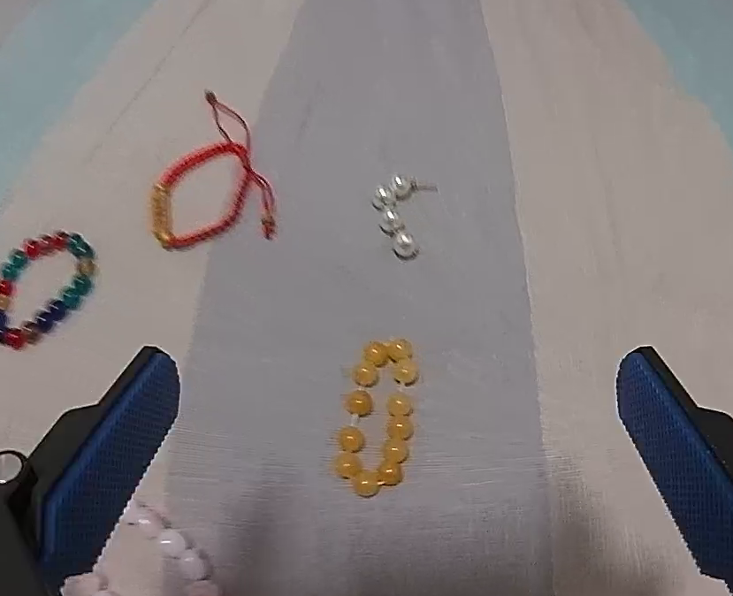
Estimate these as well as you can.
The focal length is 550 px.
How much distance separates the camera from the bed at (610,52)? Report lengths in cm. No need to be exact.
34 cm

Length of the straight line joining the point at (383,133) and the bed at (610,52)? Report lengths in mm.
195 mm

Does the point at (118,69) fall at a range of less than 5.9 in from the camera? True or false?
false

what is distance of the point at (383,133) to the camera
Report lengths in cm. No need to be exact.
30 cm

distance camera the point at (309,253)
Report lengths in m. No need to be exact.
0.25 m

